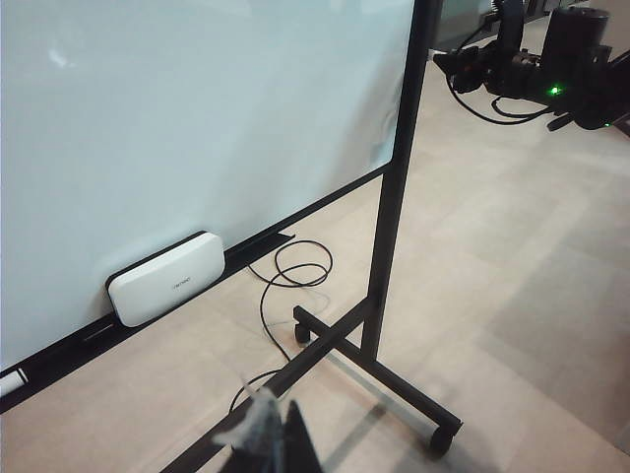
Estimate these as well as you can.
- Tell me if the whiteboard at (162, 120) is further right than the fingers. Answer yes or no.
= No
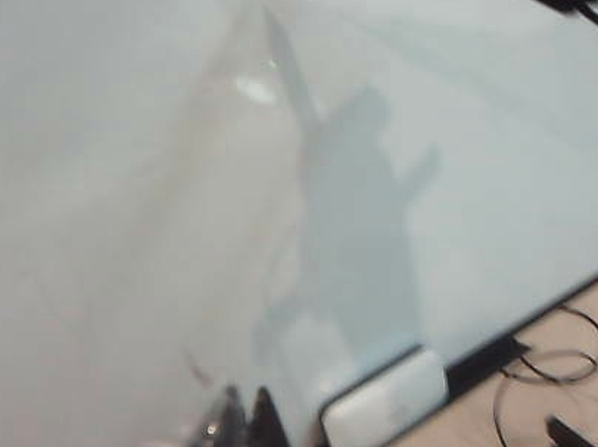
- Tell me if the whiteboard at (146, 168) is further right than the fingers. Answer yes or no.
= No
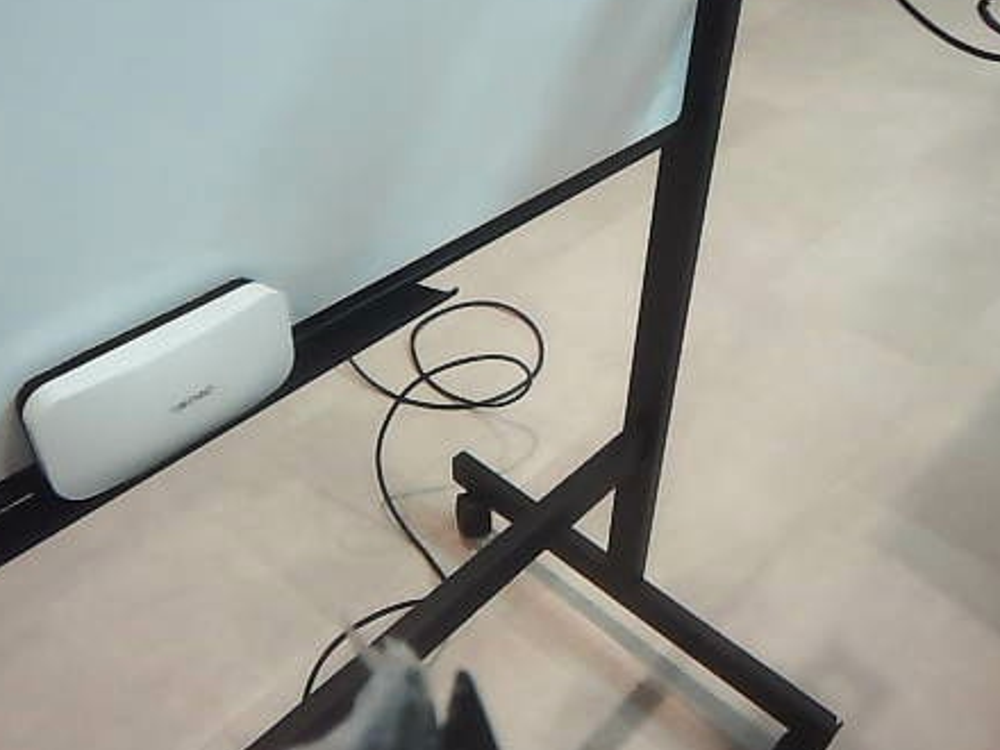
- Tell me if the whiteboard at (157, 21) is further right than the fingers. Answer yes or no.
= No
